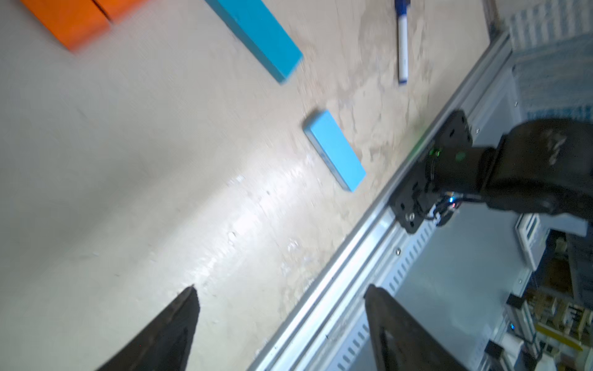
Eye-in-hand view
> What vertical jog, in the gripper frame, puts the fingertips in line with the blue rectangular block at (246, 16)?
122mm up.
> Relative to the gripper, how far over to the left or right is the blue rectangular block at (246, 16)?
34mm left.
> Would the gripper still be short of the blue rectangular block at (246, 16) after advancing 70mm in the direction it points? True or false?
True.
